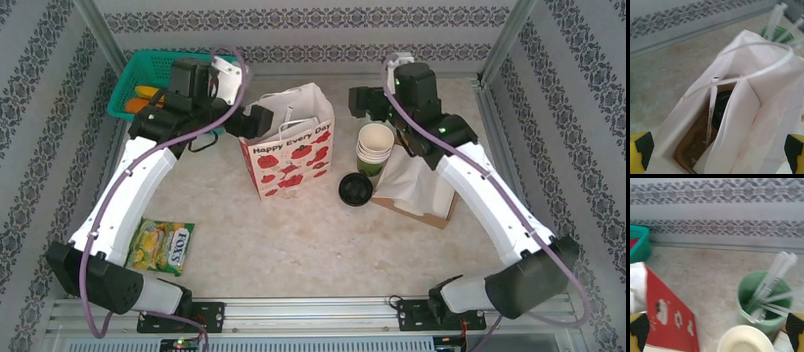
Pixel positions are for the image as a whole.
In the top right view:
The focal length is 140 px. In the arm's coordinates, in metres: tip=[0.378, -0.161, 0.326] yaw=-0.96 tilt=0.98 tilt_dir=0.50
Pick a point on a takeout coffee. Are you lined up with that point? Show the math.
Takeout coffee: at (722, 103)
Where the gripper would land, going straight down: (698, 160)
Gap right in the image: about 0.039 m
Gap up in the image: about 0.111 m
Image right, in the arm's axes = (cos(yaw), sin(yaw)) = (cos(-0.96), sin(-0.96)) = (0.574, -0.819)
Image up, in the arm's axes = (-sin(yaw), cos(yaw)) = (0.819, 0.574)
Move = gap right * image right + gap up * image up = 0.039 * (0.574, -0.819) + 0.111 * (0.819, 0.574) = (0.113, 0.032) m
Goal = tip + move = (0.378, -0.161) + (0.113, 0.032) = (0.491, -0.129) m
Distance to move = sqrt(0.113^2 + 0.032^2) = 0.117 m
Lined up (within 0.02 m)? 0.117 >= 0.02, so no
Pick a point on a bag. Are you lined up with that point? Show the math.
Bag: at (756, 120)
Where the gripper would land, going straight down: (698, 160)
Gap right in the image: about 0.114 m
Gap up in the image: about 0.076 m
Image right, in the arm's axes = (cos(yaw), sin(yaw)) = (cos(-0.96), sin(-0.96)) = (0.574, -0.819)
Image up, in the arm's axes = (-sin(yaw), cos(yaw)) = (0.819, 0.574)
Move = gap right * image right + gap up * image up = 0.114 * (0.574, -0.819) + 0.076 * (0.819, 0.574) = (0.128, -0.050) m
Goal = tip + move = (0.378, -0.161) + (0.128, -0.050) = (0.506, -0.211) m
Distance to move = sqrt(0.128^2 + (-0.050)^2) = 0.137 m
Lined up (within 0.02 m)? 0.137 >= 0.02, so no
